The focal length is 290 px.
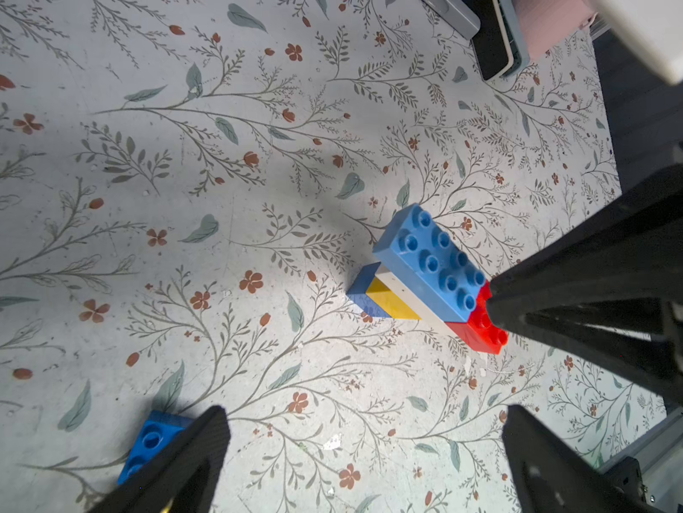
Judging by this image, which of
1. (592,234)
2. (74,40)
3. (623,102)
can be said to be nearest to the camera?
(592,234)

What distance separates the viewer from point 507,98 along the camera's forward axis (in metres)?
0.389

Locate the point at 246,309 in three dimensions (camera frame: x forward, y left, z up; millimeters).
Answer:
(224, 71, -37)

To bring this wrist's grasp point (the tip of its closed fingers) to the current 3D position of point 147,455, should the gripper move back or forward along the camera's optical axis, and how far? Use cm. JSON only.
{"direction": "forward", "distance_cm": 7.9}

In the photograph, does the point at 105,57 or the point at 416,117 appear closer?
the point at 105,57

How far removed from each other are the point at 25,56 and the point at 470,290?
306 millimetres

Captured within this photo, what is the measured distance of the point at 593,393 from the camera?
1.234ft

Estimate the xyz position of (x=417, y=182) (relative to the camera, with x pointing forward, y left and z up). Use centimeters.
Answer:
(30.6, -8.4, 7.5)

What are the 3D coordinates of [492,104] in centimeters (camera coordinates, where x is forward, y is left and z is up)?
(37.5, -20.7, 19.4)

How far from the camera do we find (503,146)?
0.372 meters

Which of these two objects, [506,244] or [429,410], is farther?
[506,244]

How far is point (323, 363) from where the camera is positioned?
0.240 metres

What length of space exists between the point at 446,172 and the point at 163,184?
0.275 meters

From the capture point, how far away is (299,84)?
0.874 ft

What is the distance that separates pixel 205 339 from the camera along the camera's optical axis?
0.211 meters

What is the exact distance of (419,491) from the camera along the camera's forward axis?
0.257 m

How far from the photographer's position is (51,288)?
185 millimetres

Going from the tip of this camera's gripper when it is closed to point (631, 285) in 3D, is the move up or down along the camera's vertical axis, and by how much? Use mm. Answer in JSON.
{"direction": "up", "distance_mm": 42}

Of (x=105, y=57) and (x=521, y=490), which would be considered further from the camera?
(x=105, y=57)

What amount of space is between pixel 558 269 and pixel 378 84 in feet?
0.888

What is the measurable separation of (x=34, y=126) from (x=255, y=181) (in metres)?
0.130

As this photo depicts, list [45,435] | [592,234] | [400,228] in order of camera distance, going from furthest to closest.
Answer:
1. [45,435]
2. [400,228]
3. [592,234]

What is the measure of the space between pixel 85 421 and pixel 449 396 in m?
0.284

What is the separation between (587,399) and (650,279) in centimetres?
42.4

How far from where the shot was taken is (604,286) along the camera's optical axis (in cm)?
8.7

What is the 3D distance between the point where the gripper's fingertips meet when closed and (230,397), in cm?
15.1

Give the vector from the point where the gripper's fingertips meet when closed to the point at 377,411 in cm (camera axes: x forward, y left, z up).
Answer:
(15.8, -2.5, -7.8)
